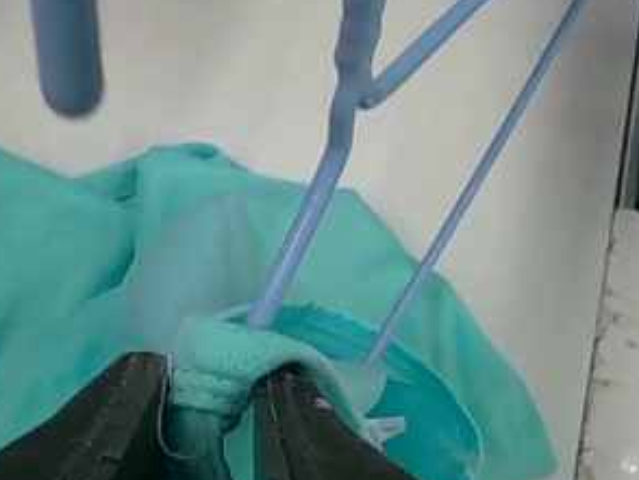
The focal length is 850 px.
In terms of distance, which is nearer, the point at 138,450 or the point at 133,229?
the point at 138,450

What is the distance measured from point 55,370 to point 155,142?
0.158 metres

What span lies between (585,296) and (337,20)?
23.8cm

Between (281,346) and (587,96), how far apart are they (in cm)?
49.5

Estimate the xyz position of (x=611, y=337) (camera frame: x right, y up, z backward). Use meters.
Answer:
(0.168, -0.057, -0.505)

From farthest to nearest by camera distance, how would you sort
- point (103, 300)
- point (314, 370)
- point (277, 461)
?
point (103, 300)
point (314, 370)
point (277, 461)

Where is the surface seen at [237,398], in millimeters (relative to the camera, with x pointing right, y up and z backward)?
(-12, -24, -128)

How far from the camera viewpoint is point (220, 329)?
133mm

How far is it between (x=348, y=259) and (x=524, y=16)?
251 millimetres

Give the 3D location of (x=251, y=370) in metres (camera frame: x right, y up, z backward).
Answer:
(-0.011, -0.020, -0.128)

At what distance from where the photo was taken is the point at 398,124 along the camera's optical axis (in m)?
0.546

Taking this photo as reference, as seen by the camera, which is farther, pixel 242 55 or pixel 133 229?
pixel 242 55

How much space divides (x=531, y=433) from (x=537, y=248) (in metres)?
0.116

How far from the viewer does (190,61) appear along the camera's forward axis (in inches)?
21.27

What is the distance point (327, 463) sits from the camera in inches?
3.68

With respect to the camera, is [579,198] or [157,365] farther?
[579,198]

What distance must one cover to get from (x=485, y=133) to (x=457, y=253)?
0.290 feet

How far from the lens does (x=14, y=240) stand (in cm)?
44.1

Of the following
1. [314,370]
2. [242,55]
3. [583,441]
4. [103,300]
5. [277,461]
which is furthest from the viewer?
[242,55]

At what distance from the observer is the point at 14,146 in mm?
494

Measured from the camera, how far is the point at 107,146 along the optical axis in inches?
19.86

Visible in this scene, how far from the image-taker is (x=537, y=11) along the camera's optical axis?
23.87 inches

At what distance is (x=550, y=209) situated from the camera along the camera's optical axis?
53.8 cm
